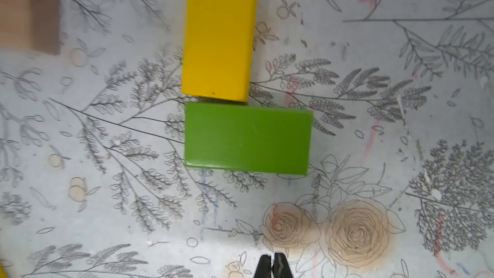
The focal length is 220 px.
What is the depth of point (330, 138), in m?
0.117
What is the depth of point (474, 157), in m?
0.118
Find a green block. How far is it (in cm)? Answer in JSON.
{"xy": [241, 138], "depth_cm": 10.1}
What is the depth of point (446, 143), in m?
0.117
